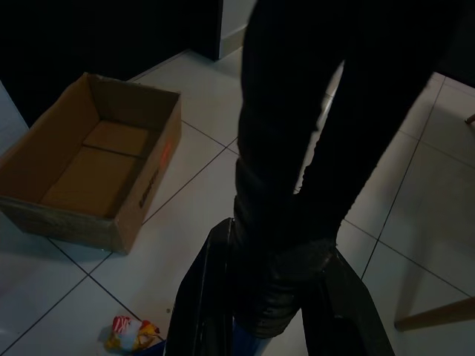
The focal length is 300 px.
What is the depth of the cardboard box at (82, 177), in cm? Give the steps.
Real size ≈ 47.0 cm
Edge pixels: (69, 241), (105, 78)
Size in pixels = √((105 − 69)² + (241 − 78)²) = 167 px
Distance = focal length × real size ÷ size in pixels = 300 × 47.0 ÷ 167 = 84.4 cm
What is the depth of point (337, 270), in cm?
7.4
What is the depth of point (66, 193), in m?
0.822
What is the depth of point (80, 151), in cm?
90.9
